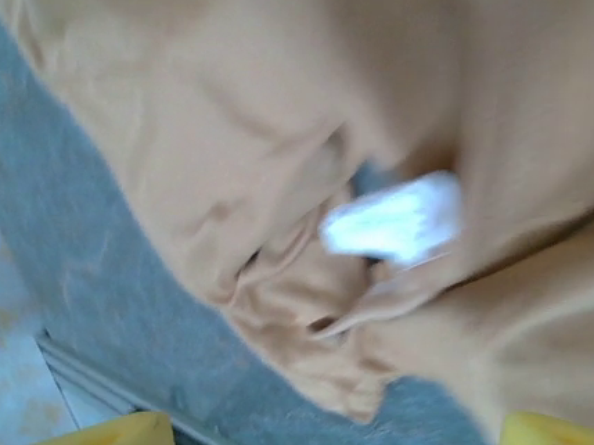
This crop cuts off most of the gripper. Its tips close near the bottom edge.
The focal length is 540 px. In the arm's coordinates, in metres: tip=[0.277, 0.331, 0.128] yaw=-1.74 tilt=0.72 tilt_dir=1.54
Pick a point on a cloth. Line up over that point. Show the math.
Cloth: pixel (567, 56)
Where the gripper would land: (565, 211)
Gap right in the image ~ -0.009 m
Gap up in the image ~ 0.045 m
Image right, in the arm's axes = (cos(yaw), sin(yaw)) = (cos(-1.74), sin(-1.74)) = (-0.168, -0.986)
Image up, in the arm's axes = (-sin(yaw), cos(yaw)) = (0.986, -0.168)
Move = gap right * image right + gap up * image up = -0.009 * (-0.168, -0.986) + 0.045 * (0.986, -0.168) = (0.046, 0.001) m
New position = tip + move = (0.277, 0.331) + (0.046, 0.001) = (0.323, 0.332) m
Length of the move = sqrt(0.046**2 + 0.001**2) = 0.046 m
Already lined up (within 0.02 m)? 0.046 >= 0.02, so no
